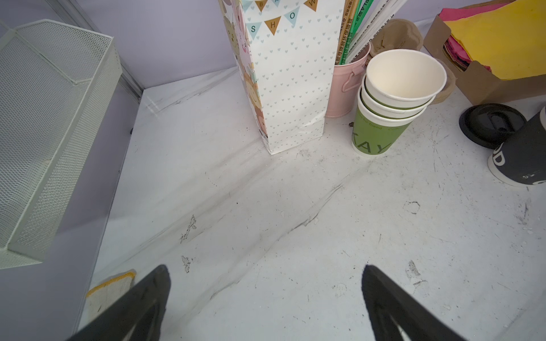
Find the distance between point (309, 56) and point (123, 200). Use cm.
43.1 cm

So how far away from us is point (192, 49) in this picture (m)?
0.527 m

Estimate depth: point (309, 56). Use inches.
9.6 in

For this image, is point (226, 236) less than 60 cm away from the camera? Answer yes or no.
yes

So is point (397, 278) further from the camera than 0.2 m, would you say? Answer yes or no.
yes

